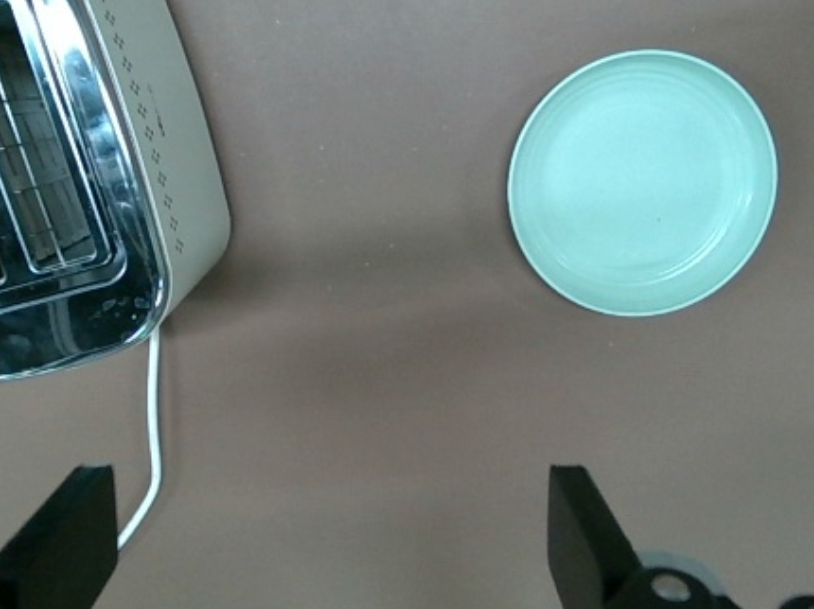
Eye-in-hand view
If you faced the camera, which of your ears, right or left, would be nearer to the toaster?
Right.

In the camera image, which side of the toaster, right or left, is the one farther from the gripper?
Left.

